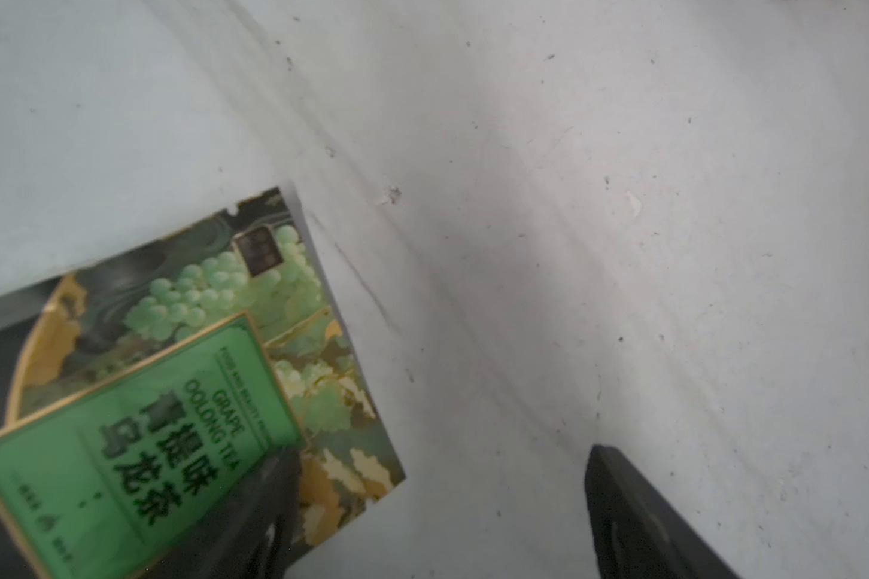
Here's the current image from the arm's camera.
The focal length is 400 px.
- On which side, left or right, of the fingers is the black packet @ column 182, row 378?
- Left
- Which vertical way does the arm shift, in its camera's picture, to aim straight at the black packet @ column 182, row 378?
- Up
